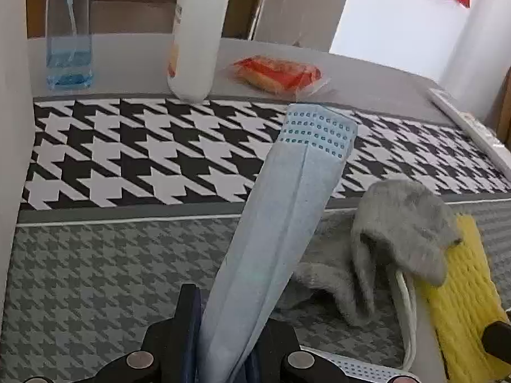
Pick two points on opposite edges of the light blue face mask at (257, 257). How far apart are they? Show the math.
Actual size: about 1.7 cm
Endpoints: (229, 247), (292, 270)
Size in the image = sqrt((292 - 229)^2 + (270 - 247)^2) = 67 px
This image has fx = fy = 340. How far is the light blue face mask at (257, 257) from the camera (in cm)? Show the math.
Depth = focal length * actual size / size in the image = 340 * 1.7 / 67 = 8.6 cm
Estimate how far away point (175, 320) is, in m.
0.092
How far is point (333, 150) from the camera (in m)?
0.087
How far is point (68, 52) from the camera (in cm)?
23.7
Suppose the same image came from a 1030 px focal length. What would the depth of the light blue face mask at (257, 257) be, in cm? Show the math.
Depth = focal length * actual size / size in the image = 1030 * 1.7 / 67 = 26.1 cm
